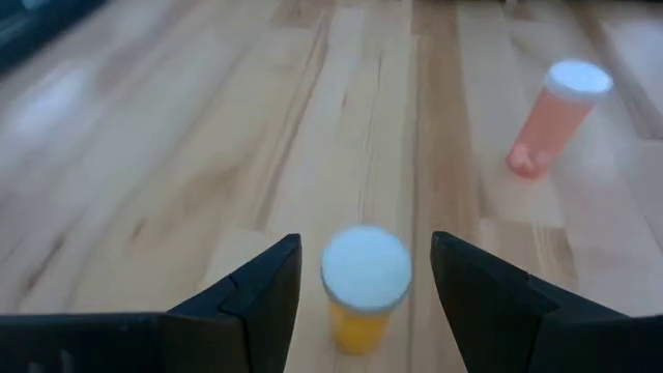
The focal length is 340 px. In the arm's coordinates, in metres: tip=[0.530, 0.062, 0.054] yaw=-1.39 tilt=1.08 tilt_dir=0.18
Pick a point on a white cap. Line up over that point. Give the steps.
White cap: at (367, 263)
Spot straight below the gripper: (365, 248)
Gap right in the image ≈ -0.001 m
Gap up in the image ≈ -0.010 m
Image right, in the arm's axes = (cos(yaw), sin(yaw)) = (cos(-1.39), sin(-1.39)) = (0.180, -0.984)
Image up, in the arm's axes = (-sin(yaw), cos(yaw)) = (0.984, 0.180)
Move = gap right * image right + gap up * image up = -0.001 * (0.180, -0.984) + (-0.010) * (0.984, 0.180) = (-0.010, -0.001) m
Goal = tip + move = (0.530, 0.062) + (-0.010, -0.001) = (0.520, 0.061) m
Distance to move = sqrt((-0.010)^2 + (-0.001)^2) = 0.010 m
Lined up before moving (within 0.02 m)? 0.010 < 0.02, so yes
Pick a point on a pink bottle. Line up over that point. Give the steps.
Pink bottle: at (578, 83)
Spot straight below the gripper: (365, 248)
Gap right in the image ≈ 0.102 m
Gap up in the image ≈ 0.078 m
Image right, in the arm's axes = (cos(yaw), sin(yaw)) = (cos(-1.39), sin(-1.39)) = (0.180, -0.984)
Image up, in the arm's axes = (-sin(yaw), cos(yaw)) = (0.984, 0.180)
Move = gap right * image right + gap up * image up = 0.102 * (0.180, -0.984) + 0.078 * (0.984, 0.180) = (0.095, -0.086) m
Goal = tip + move = (0.530, 0.062) + (0.095, -0.086) = (0.625, -0.024) m
Distance to move = sqrt(0.095^2 + (-0.086)^2) = 0.128 m
Lined up before moving (within 0.02 m)? 0.128 >= 0.02, so no
